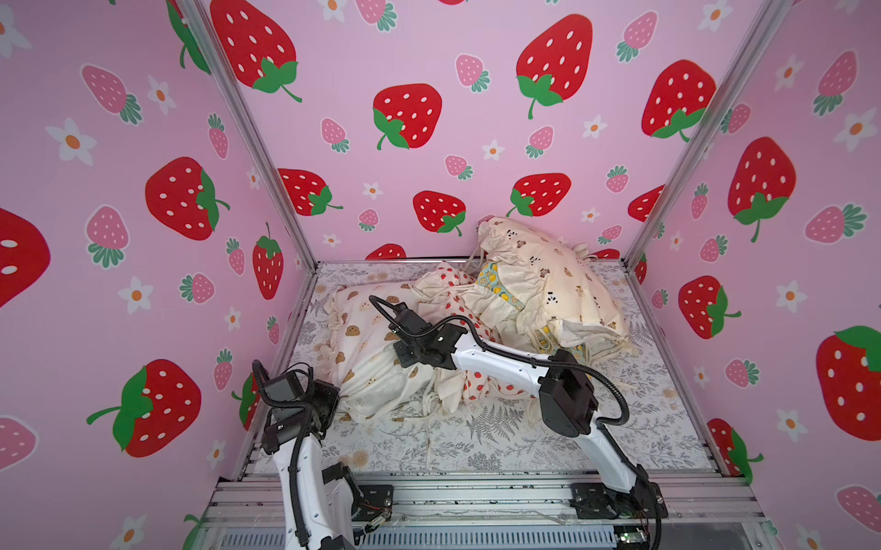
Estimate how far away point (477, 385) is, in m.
0.834
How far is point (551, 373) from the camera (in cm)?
56.5
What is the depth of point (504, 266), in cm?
91.4
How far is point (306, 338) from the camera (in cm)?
104.0
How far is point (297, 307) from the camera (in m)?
1.176
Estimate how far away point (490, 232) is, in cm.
108.3
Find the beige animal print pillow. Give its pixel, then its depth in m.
(561, 289), 0.872 m
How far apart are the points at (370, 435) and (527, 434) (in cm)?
40.3
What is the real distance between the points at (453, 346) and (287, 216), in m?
0.770
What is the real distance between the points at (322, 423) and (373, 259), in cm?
69.7
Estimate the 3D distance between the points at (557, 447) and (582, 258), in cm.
67.7
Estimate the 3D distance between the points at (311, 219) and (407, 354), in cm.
63.1
